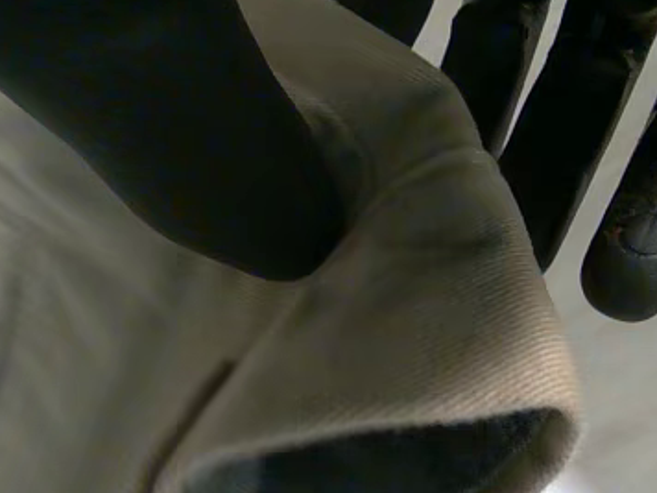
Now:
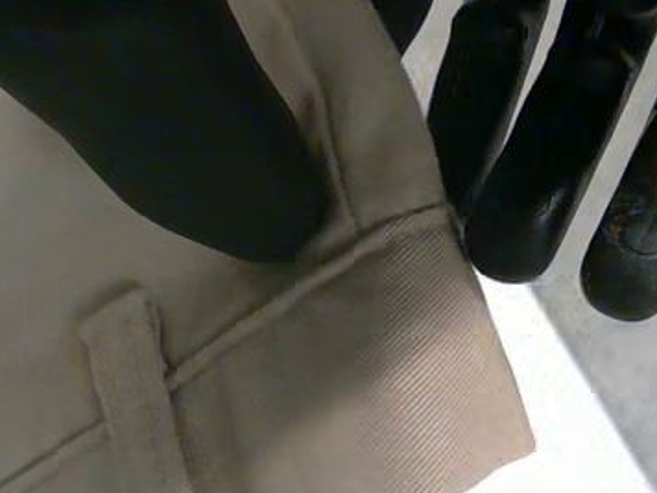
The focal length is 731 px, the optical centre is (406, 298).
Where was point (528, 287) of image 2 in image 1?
hidden
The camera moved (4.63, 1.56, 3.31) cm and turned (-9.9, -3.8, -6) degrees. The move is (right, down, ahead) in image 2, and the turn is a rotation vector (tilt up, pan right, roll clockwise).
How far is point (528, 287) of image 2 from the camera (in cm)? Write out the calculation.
Match in image 1: hidden, so can't triangulate
Estimated depth: about 72.9 cm
